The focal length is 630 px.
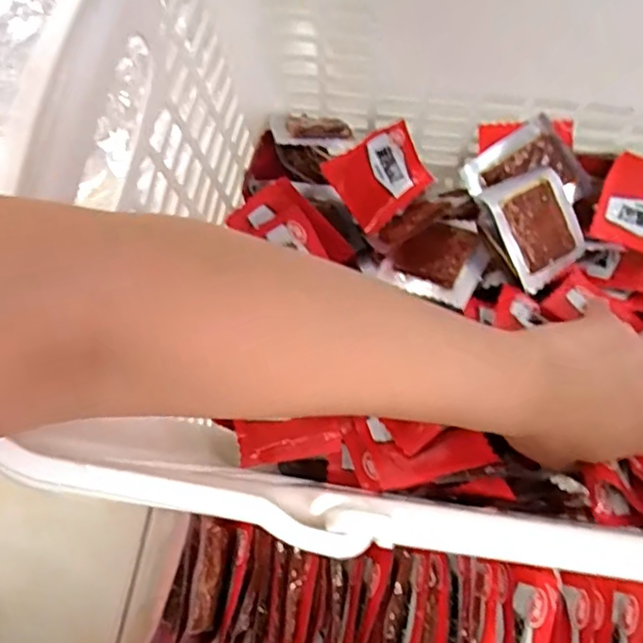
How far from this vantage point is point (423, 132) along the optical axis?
1.432 ft

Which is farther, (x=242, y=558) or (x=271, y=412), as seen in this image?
(x=242, y=558)

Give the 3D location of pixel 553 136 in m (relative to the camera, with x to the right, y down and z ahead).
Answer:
(0.152, -0.121, 0.412)

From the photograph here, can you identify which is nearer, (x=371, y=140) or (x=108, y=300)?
(x=108, y=300)

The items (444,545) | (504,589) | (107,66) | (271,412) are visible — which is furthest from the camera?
(504,589)

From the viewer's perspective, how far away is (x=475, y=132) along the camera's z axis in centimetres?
43.1

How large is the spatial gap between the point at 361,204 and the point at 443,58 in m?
0.102

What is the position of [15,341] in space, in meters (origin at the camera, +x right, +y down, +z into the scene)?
(-0.073, 0.005, 0.150)

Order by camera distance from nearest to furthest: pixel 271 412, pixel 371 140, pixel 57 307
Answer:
1. pixel 57 307
2. pixel 271 412
3. pixel 371 140

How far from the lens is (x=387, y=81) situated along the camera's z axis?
409 millimetres

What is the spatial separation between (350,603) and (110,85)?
26.8 centimetres

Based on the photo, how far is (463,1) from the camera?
356 mm

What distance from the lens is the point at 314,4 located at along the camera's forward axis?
0.368 metres

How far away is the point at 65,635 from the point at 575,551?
1.136 ft

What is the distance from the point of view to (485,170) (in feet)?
1.392

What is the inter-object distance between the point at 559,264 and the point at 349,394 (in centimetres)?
22.1

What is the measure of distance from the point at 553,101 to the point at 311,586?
0.323 metres

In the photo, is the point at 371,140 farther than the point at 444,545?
Yes

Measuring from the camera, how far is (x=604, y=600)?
29.9 cm

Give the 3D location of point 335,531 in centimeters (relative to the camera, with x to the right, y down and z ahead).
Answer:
(0.4, 6.3, 19.0)

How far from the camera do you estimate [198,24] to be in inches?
13.55

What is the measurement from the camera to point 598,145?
1.400 ft

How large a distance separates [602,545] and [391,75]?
312 mm
